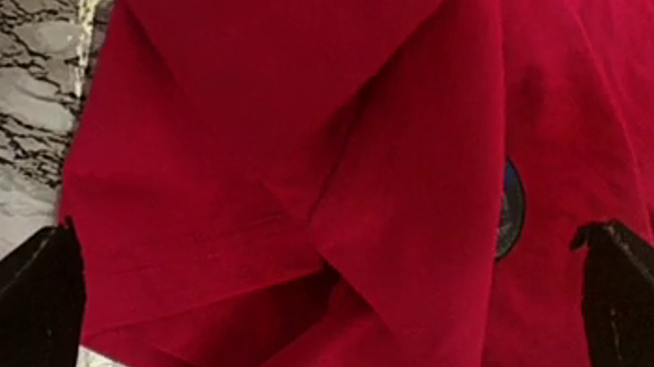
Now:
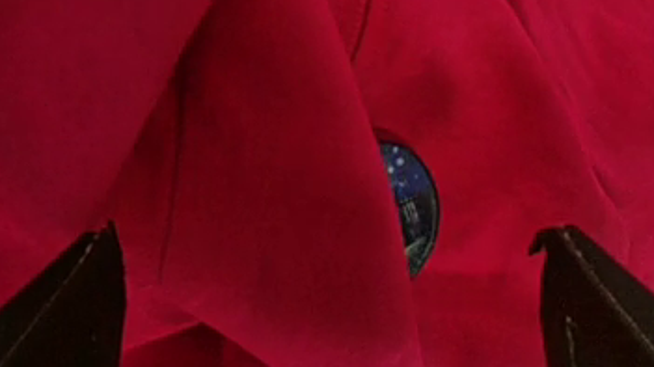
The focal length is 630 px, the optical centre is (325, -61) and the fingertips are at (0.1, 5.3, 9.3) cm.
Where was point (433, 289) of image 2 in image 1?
[499, 261]
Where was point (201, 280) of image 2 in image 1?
[340, 233]
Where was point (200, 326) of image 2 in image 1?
[322, 272]
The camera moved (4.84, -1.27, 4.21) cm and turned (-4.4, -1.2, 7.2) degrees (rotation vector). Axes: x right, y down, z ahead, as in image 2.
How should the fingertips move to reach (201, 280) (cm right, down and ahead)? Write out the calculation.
In image 1: (340, 233)
Lens distortion: too large to triangulate
Depth by eye ≈ 12.9 cm
Right of the camera ≈ -2.8 cm
Down from the camera ≈ 7.9 cm
From the fingertips = (right, down, depth) − fingertips = (-2.8, 7.9, 12.9) − (0.1, 5.3, 9.3) = (-2.9, 2.6, 3.6) cm
If I closed now, would that point be between the fingertips? no
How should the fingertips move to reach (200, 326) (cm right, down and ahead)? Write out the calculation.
In image 1: (322, 272)
Lens distortion: too large to triangulate
Depth by eye ≈ 14.3 cm
Right of the camera ≈ -3.3 cm
Down from the camera ≈ 10.2 cm
From the fingertips = (right, down, depth) − fingertips = (-3.3, 10.2, 14.3) − (0.1, 5.3, 9.3) = (-3.4, 4.9, 5.0) cm
If I closed now, would that point be between the fingertips? no
